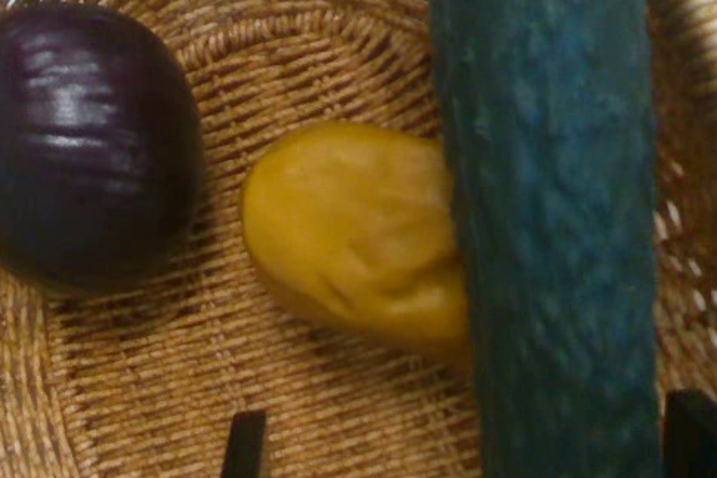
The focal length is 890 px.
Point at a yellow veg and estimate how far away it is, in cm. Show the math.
Location: (349, 243)
Opposite edges: (355, 123), (355, 332)
Apparent span = 332 - 123 = 209 px
Physical span: about 5.1 cm
Depth = focal length * physical span / apparent span = 890 * 5.1 / 209 = 21.7 cm
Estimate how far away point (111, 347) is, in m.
0.292
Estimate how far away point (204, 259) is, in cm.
28.3
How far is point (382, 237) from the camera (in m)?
0.205
